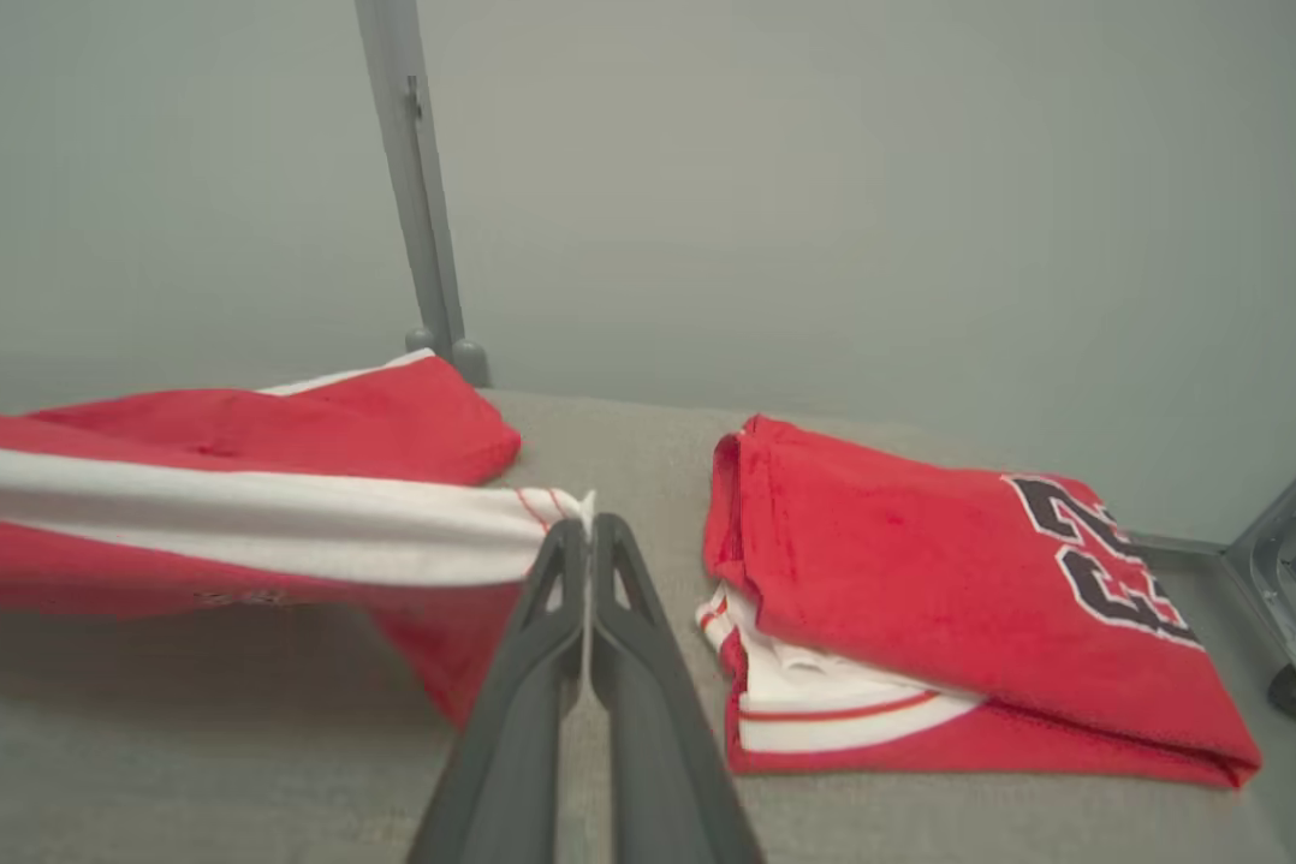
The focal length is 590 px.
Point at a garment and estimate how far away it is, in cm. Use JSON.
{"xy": [949, 633], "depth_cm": 22.1}
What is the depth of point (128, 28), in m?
0.547
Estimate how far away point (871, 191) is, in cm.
52.1
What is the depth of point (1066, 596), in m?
0.238
